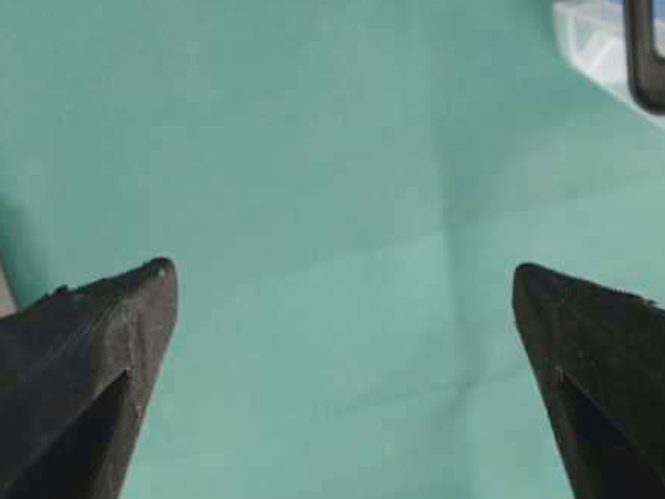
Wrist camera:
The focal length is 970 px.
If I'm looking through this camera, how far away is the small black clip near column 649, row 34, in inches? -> 12 in
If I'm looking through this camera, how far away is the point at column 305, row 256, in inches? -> 17 in
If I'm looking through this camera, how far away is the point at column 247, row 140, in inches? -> 16 in
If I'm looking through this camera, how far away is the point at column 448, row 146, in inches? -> 17 in
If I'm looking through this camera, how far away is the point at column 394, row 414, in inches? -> 19 in
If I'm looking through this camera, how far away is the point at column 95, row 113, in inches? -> 15 in
